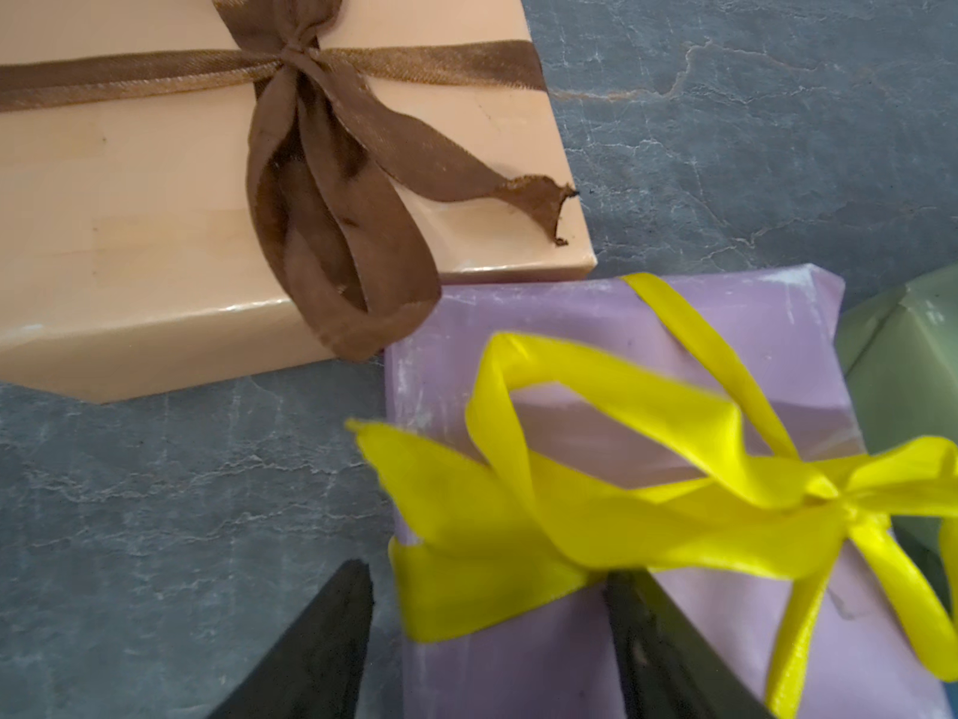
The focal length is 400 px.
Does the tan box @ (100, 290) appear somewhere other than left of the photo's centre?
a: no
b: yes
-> a
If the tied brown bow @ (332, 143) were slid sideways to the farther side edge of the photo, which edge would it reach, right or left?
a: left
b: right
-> b
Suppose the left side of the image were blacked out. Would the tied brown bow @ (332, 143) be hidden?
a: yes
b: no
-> a
